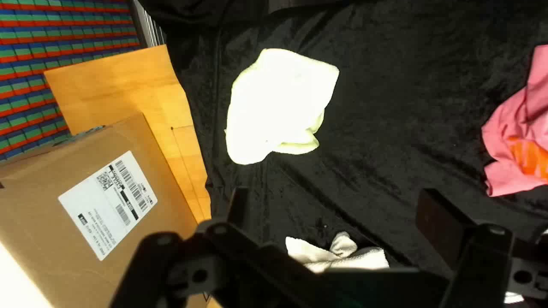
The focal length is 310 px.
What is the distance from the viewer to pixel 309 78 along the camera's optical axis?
0.47m

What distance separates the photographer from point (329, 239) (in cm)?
61.5

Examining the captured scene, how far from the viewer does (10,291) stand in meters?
0.34

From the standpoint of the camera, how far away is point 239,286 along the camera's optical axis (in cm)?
9.7

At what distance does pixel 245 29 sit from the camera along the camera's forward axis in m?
0.50

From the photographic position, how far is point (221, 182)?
1.969 feet

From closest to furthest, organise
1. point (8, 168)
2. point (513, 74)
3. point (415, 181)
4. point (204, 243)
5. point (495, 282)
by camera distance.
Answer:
point (495, 282) < point (204, 243) < point (8, 168) < point (513, 74) < point (415, 181)

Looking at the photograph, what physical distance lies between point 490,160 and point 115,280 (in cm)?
59.1

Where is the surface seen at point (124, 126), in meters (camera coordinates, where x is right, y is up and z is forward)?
(-0.254, 0.049, 0.529)

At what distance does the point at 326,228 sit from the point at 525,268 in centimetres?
50.3

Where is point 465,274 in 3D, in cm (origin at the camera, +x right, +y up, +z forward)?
(5.1, -3.2, 8.5)

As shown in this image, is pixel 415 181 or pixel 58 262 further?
pixel 415 181

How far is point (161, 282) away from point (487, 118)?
0.54 m

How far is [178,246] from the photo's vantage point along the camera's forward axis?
0.11m

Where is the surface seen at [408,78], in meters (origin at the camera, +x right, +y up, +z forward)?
(0.203, 0.118, 0.479)

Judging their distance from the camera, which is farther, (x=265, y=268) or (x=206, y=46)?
(x=206, y=46)

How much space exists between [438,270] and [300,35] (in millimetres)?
502

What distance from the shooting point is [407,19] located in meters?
0.45

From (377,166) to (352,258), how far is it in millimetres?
172

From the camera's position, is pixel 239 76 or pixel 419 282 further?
pixel 239 76

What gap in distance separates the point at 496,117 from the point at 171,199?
22.06 inches

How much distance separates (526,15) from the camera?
422mm

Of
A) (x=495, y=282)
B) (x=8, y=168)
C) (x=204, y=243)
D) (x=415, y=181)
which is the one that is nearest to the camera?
(x=495, y=282)
